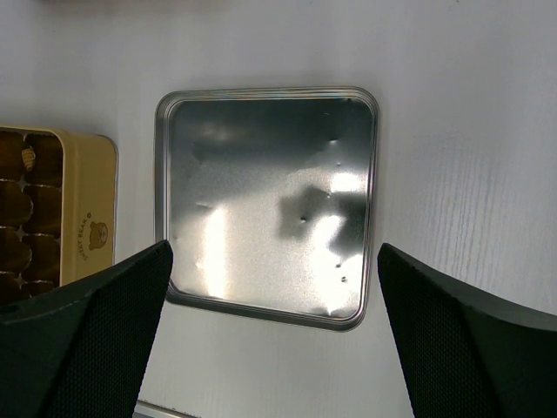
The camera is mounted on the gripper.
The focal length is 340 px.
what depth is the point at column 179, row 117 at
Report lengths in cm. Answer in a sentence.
In camera coordinates, the point at column 179, row 117 has a depth of 29.7 centimeters.

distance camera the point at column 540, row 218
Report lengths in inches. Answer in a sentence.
The camera is separated from the point at column 540, row 218 by 9.0 inches.

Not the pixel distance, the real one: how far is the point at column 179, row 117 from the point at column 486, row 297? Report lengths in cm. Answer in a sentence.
The direct distance between the point at column 179, row 117 and the point at column 486, row 297 works out to 27.2 centimeters.

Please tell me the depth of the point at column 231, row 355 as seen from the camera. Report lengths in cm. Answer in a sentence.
The distance between the lens and the point at column 231, row 355 is 30.5 centimeters.

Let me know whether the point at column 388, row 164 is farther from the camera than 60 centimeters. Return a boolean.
false

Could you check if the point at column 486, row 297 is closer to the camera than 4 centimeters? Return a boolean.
false

